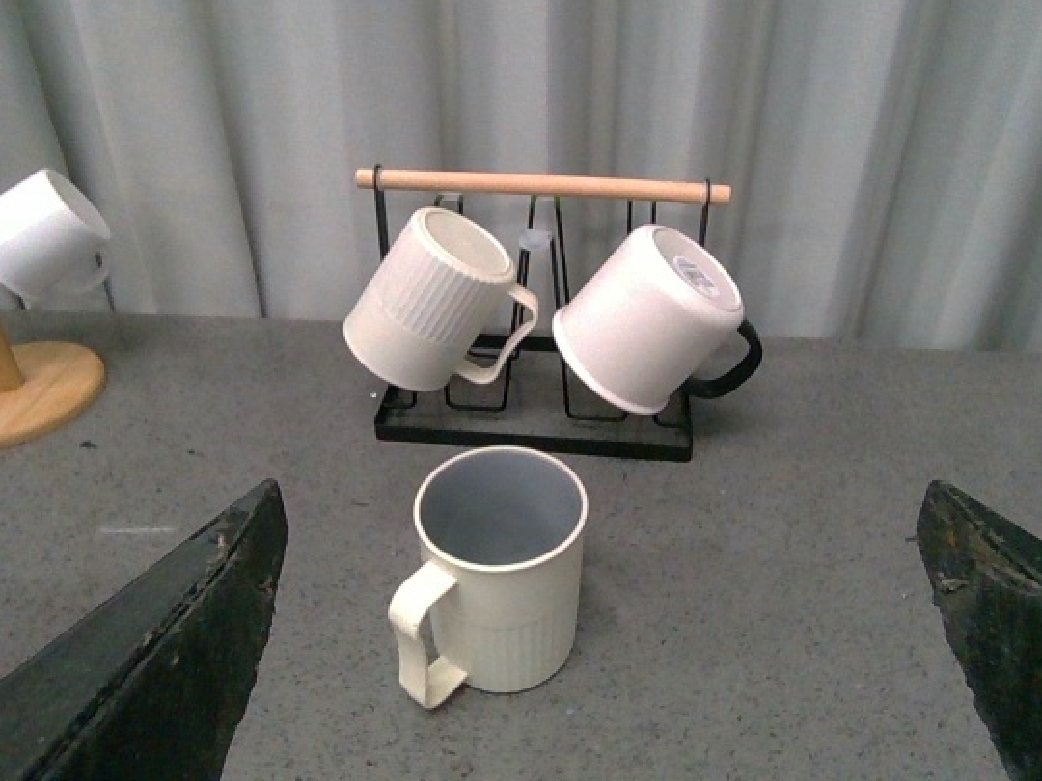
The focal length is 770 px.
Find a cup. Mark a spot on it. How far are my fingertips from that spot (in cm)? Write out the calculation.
Where the fingertips would meet: at (584, 500), depth ≈ 10.0 cm
Cup: at (498, 511), depth ≈ 42.0 cm
Forward = object depth − fingertip depth = 42.0 − 10.0 = 32.0 cm
Right of the fingertips ≈ -2.2 cm
Down from the fingertips ≈ 7.8 cm
Straight-line distance = √(forward² + right² + down²) = √(32.0² + (-2.2)² + 7.8²) = 33.0 cm
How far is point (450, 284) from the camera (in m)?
0.462
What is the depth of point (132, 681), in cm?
6.6
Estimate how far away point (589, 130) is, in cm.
64.3
